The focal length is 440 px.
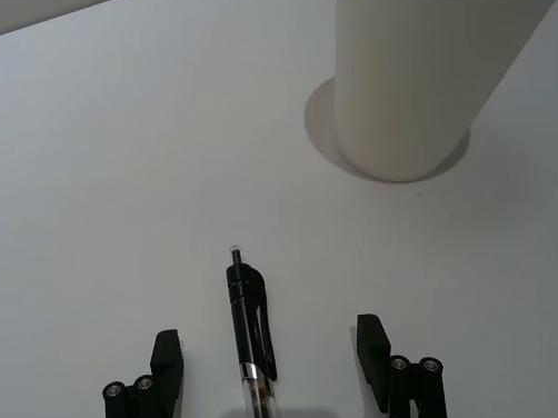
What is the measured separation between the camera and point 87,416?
0.16 meters

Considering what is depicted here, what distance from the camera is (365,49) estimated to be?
17.2cm

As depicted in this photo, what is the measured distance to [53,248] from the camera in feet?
0.67

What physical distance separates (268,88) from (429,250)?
0.14 m

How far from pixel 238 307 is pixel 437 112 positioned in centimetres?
11.5

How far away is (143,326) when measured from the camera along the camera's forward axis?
18.4 centimetres

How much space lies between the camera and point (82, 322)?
0.605ft

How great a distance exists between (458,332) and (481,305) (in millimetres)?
18

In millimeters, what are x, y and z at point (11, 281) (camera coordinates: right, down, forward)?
(-123, 34, 194)

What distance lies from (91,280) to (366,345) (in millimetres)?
122

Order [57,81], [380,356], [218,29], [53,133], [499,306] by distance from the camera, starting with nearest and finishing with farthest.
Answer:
[380,356]
[499,306]
[53,133]
[57,81]
[218,29]

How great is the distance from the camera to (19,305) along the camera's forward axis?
188mm

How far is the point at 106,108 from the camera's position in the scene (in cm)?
26.0

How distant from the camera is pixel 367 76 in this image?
0.600 feet

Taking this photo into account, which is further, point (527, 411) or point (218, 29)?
point (218, 29)

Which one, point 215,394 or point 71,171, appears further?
point 71,171

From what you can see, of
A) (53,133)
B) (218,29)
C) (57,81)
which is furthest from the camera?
(218,29)

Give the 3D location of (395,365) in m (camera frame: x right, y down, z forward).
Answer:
(0.041, 0.055, 0.160)

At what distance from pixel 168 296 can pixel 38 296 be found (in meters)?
0.06

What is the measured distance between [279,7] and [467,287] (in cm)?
23.6

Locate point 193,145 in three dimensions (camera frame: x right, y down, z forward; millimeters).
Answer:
(-48, -36, 243)

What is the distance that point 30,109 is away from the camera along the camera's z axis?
0.26m

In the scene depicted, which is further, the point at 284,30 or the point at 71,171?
the point at 284,30
